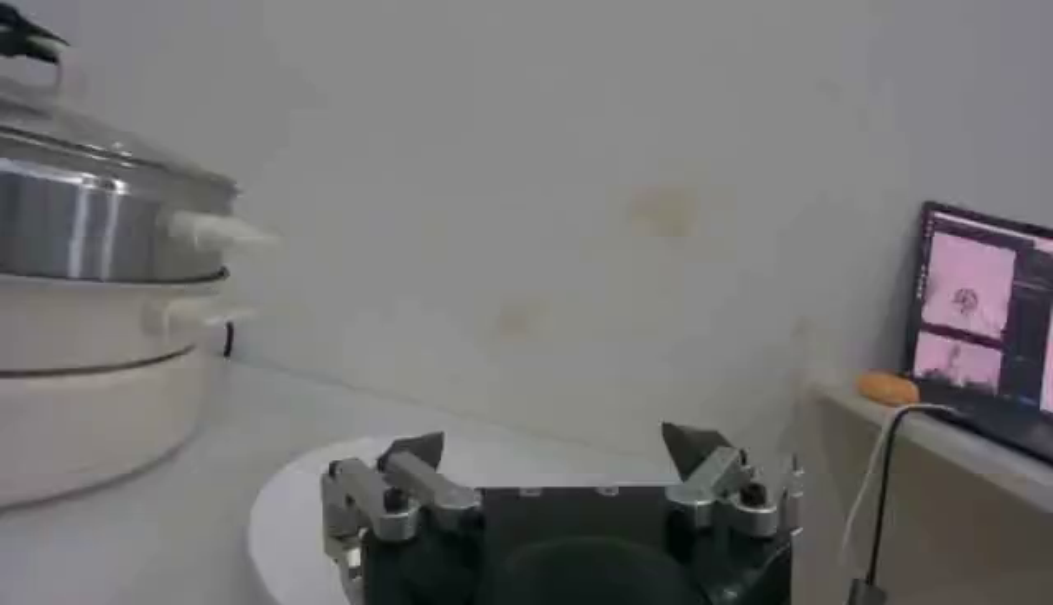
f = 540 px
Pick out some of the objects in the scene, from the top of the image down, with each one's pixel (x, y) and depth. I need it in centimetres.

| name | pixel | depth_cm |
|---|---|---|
| white electric steamer pot | [114, 244] | 32.7 |
| black laptop | [979, 332] | 63.4 |
| orange bread roll | [879, 387] | 57.4 |
| white plate | [285, 536] | 33.5 |

